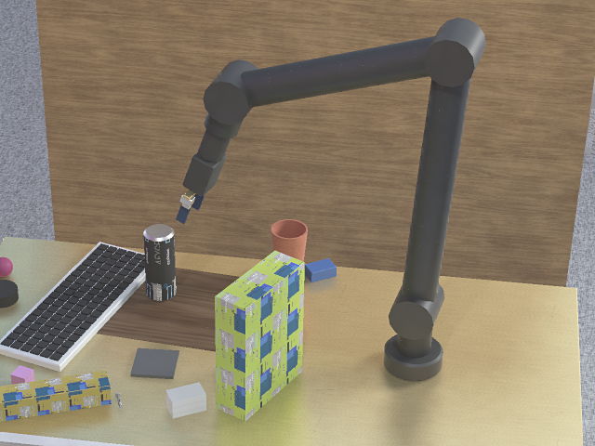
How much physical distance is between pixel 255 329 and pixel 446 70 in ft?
1.628

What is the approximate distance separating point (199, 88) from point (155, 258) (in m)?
0.509

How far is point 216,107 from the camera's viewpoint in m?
2.347

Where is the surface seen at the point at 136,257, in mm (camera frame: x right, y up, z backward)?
(-294, -64, -2749)

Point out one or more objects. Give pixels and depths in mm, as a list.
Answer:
- can (160, 262): 2613 mm
- cube (22, 375): 2433 mm

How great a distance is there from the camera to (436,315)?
7.985 feet

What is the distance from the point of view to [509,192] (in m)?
3.023

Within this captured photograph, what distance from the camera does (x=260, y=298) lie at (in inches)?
90.56

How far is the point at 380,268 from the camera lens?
3161 mm

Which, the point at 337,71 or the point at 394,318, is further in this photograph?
the point at 394,318

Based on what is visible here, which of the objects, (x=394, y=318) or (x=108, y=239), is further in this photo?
(x=108, y=239)

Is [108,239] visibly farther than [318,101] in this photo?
Yes

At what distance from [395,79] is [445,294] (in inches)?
23.12

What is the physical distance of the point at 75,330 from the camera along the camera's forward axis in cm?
255.7

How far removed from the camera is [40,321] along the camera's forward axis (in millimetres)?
2578

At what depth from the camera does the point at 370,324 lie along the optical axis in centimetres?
261.5

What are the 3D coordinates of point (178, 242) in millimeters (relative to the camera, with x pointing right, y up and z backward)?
(-252, -42, -3196)

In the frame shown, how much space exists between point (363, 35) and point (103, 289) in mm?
704
